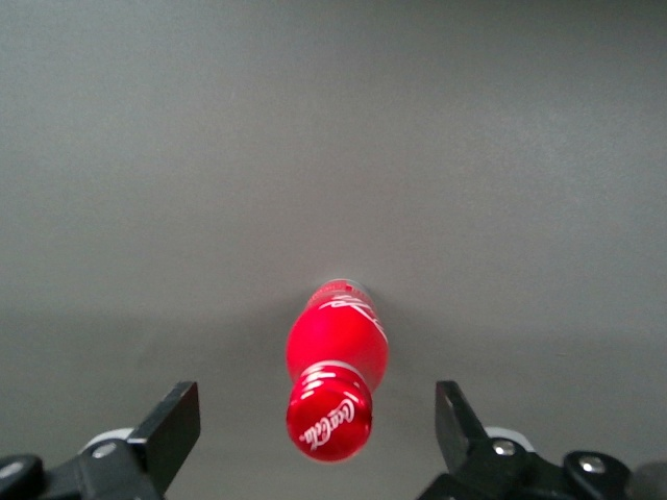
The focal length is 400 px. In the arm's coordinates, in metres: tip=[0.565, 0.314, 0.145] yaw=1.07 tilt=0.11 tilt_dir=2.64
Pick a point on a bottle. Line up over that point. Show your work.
Bottle: at (337, 341)
Going straight down, the gripper lands at: (313, 388)
Gap right in the picture ≈ 0.010 m
Gap up in the picture ≈ 0.013 m
Picture right, in the arm's axes = (cos(yaw), sin(yaw)) = (cos(1.07), sin(1.07)) = (0.480, 0.877)
Picture up, in the arm's axes = (-sin(yaw), cos(yaw)) = (-0.877, 0.480)
Move = gap right × picture right + gap up × picture up = 0.010 × (0.480, 0.877) + 0.013 × (-0.877, 0.480) = (-0.007, 0.015) m
Goal = tip + move = (0.565, 0.314) + (-0.007, 0.015) = (0.558, 0.329) m
Distance to move = √((-0.007)² + 0.015²) = 0.017 m
Already lined up (within 0.02 m)? 0.017 < 0.02, so yes
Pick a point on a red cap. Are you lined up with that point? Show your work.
Red cap: at (329, 410)
Going straight down, the gripper lands at: (313, 388)
Gap right in the picture ≈ 0.007 m
Gap up in the picture ≈ -0.003 m
Picture right, in the arm's axes = (cos(yaw), sin(yaw)) = (cos(1.07), sin(1.07)) = (0.480, 0.877)
Picture up, in the arm's axes = (-sin(yaw), cos(yaw)) = (-0.877, 0.480)
Move = gap right × picture right + gap up × picture up = 0.007 × (0.480, 0.877) + (-0.003) × (-0.877, 0.480) = (0.006, 0.005) m
Goal = tip + move = (0.565, 0.314) + (0.006, 0.005) = (0.571, 0.319) m
Distance to move = √(0.006² + 0.005²) = 0.008 m
Lined up (within 0.02 m)? 0.008 < 0.02, so yes
